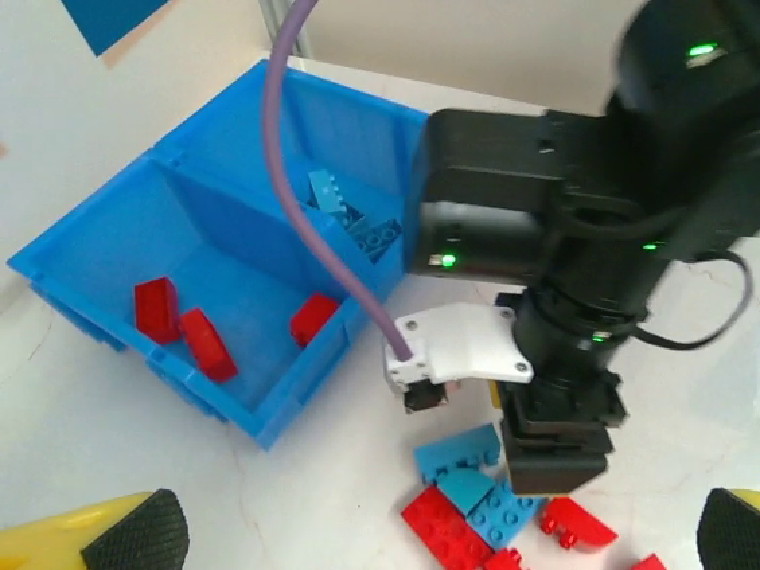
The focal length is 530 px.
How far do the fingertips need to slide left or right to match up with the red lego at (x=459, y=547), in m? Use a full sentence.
The lateral move that lines the hand up with the red lego at (x=459, y=547) is 0.016m to the right.
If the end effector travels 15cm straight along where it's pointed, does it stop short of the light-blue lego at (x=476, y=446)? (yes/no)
Yes
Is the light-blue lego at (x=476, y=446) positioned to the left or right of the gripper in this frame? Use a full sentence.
Measured against the claw, the light-blue lego at (x=476, y=446) lies right.
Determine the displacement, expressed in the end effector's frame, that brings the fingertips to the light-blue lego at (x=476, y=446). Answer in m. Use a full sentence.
Measured from the fingertips in the gripper's own frame, the light-blue lego at (x=476, y=446) lies 0.030m to the right, 0.180m down and 0.243m forward.
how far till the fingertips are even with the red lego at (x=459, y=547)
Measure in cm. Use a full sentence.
Counting only the direction the gripper points, the red lego at (x=459, y=547) is ahead of the jaw tips by 19.2cm.
